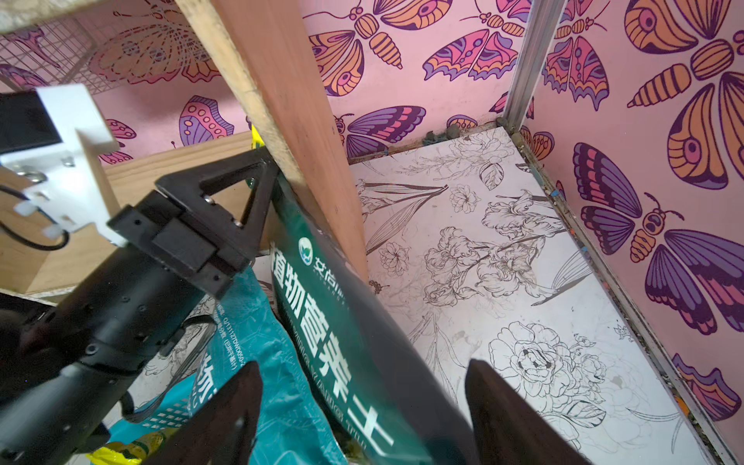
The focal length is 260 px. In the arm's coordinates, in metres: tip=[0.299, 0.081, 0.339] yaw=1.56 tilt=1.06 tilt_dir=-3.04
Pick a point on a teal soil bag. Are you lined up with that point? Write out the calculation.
Teal soil bag: at (293, 433)
Where the gripper would land if it went straight down: (414, 404)
Gap right in the picture ≈ -0.073 m
Gap up in the picture ≈ -0.022 m
Picture right, in the arm's axes = (cos(yaw), sin(yaw)) = (cos(1.56), sin(1.56)) = (0.011, 1.000)
Picture up, in the arm's axes = (-sin(yaw), cos(yaw)) = (-1.000, 0.011)
Move = gap right × picture right + gap up × picture up = -0.073 × (0.011, 1.000) + (-0.022) × (-1.000, 0.011) = (0.021, -0.073) m
Goal = tip + move = (0.299, 0.081) + (0.021, -0.073) = (0.320, 0.008) m
Length of the move = √(0.021² + (-0.073)²) = 0.076 m
Lined up (within 0.02 m)? 0.076 ≥ 0.02, so no
